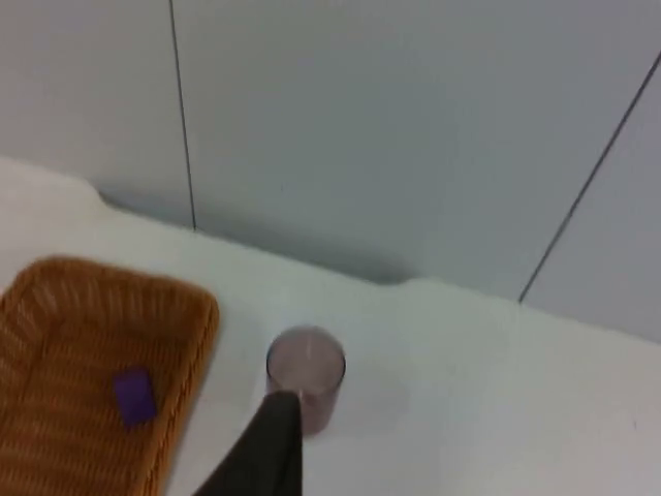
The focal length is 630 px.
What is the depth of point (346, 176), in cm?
66.1
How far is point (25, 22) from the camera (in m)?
0.620
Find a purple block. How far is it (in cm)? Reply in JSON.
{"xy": [134, 393], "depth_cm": 57.9}
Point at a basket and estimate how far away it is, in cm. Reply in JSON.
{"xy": [81, 320], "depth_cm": 65.6}
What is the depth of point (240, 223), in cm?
76.8
